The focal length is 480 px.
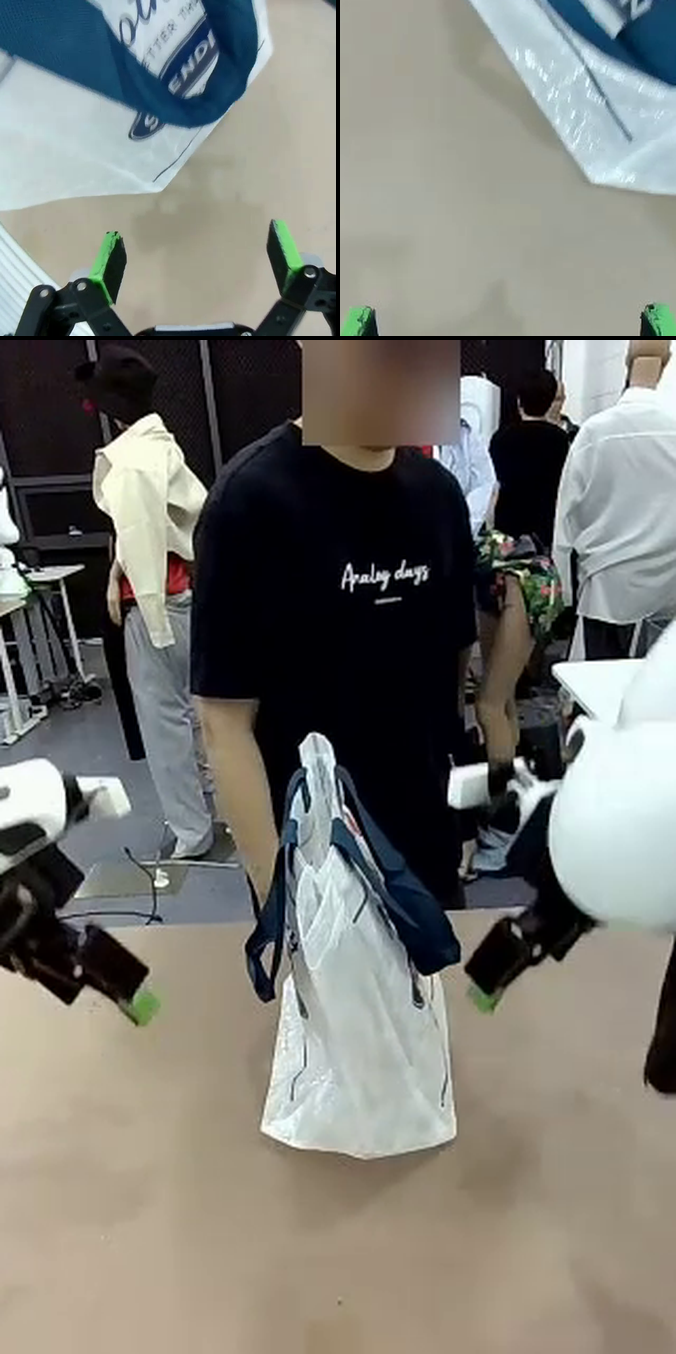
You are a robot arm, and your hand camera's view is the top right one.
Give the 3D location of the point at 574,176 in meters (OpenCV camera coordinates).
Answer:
(0.044, 0.006, 0.317)

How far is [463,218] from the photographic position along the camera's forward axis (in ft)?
1.00

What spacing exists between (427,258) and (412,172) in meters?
0.06

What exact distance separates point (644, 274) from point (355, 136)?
8.44 inches

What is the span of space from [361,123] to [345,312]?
12.3 centimetres

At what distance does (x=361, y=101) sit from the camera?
304 mm

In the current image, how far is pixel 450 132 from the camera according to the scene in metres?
0.31

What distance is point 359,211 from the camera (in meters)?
0.30

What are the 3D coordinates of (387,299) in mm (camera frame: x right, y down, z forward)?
(-77, 83, 293)

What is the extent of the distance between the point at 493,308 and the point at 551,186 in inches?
3.47

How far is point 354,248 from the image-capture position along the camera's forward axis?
29.4 centimetres

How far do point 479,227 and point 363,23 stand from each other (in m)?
0.16

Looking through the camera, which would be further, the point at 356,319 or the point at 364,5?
the point at 364,5

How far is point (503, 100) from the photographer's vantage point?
316 mm

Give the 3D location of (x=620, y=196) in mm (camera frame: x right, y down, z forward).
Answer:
(76, 19, 320)

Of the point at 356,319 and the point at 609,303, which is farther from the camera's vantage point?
the point at 609,303

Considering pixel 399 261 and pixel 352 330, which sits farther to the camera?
pixel 399 261

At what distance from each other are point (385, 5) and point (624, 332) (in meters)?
0.28

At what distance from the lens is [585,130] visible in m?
0.30

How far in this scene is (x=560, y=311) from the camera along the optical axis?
308 mm

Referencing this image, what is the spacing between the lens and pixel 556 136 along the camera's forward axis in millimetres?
318
